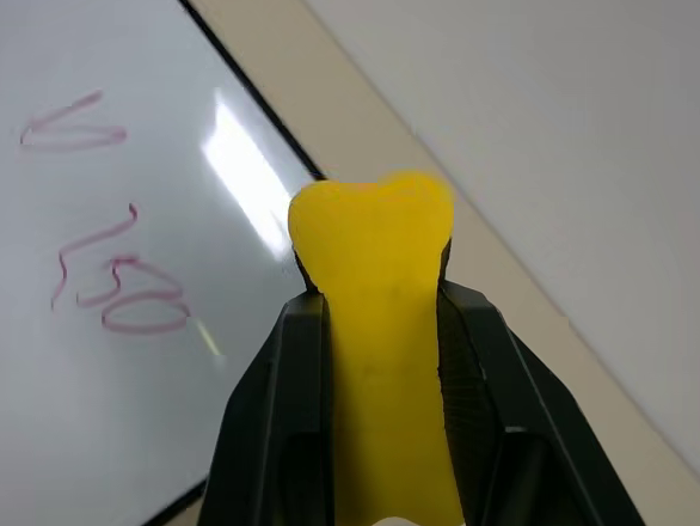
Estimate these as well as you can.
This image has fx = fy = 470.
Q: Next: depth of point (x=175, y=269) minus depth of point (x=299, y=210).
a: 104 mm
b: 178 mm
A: a
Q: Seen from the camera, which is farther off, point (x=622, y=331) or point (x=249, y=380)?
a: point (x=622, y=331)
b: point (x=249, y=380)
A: a
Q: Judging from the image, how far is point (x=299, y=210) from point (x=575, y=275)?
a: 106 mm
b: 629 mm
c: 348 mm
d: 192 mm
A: d
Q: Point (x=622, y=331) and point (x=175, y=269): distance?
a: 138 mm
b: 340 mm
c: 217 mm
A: c
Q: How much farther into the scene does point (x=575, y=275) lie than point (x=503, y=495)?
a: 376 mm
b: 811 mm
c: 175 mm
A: c
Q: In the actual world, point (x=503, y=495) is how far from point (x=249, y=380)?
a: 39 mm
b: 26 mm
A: a
